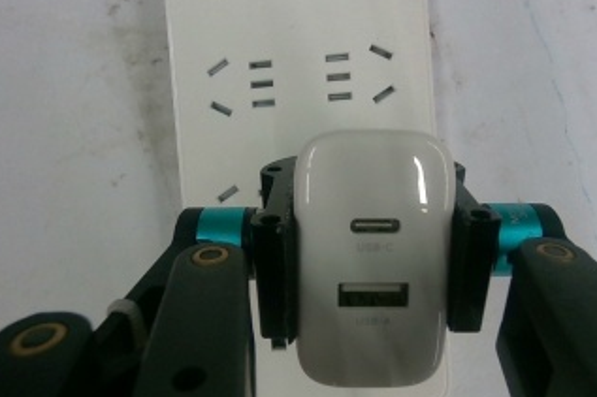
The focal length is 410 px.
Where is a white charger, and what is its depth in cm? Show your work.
Pixel: (373, 183)
Opposite edges: (374, 130), (374, 386)
Span in the image = 386 - 130 = 256 px
Physical span: about 6.0 cm
Distance = focal length * physical span / span in the image = 410 * 6.0 / 256 = 9.6 cm
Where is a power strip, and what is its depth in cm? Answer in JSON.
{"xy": [302, 61], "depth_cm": 13.0}
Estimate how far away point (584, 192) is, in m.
0.157
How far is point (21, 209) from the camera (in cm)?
16.9
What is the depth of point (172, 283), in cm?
7.0
